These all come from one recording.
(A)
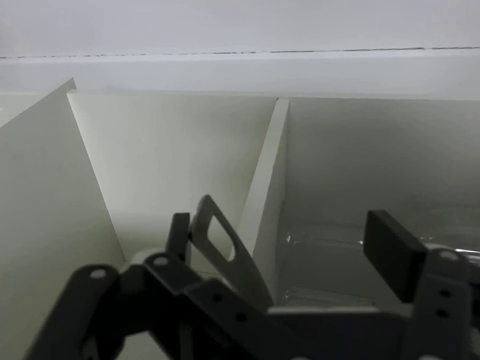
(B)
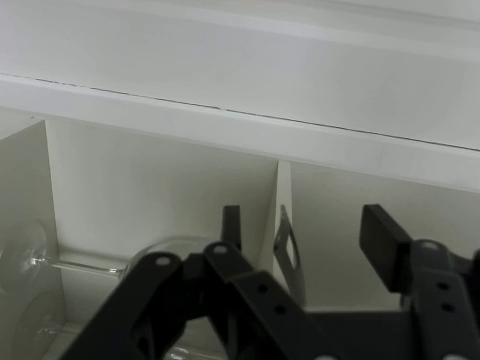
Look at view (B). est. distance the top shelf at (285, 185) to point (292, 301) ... 22.0 cm.
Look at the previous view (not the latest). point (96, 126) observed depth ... 42.3 cm.
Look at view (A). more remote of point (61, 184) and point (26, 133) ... Point (61, 184).
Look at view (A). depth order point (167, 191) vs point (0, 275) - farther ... Point (167, 191).
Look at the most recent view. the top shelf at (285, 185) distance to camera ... 30.7 cm.
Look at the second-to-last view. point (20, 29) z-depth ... 57.1 cm.
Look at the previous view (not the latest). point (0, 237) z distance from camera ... 32.9 cm.
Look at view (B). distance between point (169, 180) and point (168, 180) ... 0.2 cm.
